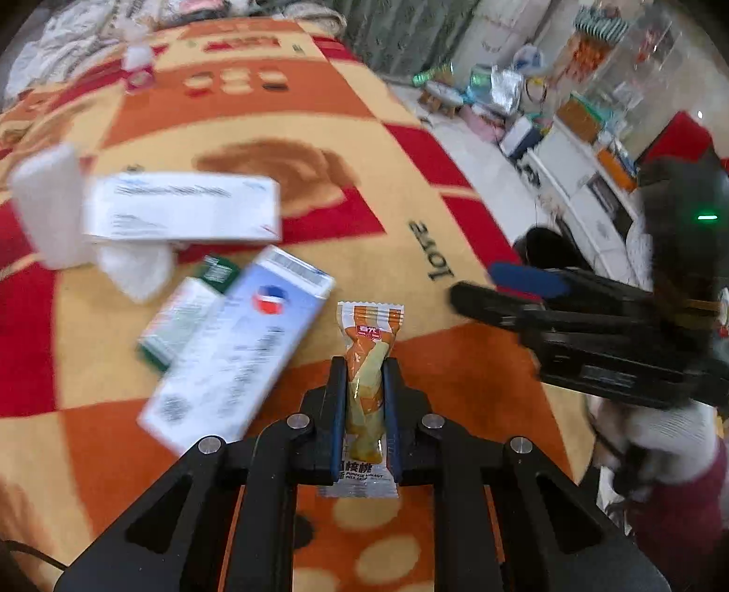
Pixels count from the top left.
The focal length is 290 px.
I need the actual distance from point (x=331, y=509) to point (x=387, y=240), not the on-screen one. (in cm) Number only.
18.7
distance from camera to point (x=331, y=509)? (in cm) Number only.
12.3
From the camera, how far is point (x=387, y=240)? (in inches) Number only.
8.7
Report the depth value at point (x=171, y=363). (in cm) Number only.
11.6
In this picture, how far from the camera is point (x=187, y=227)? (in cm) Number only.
13.6
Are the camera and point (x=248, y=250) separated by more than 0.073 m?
yes
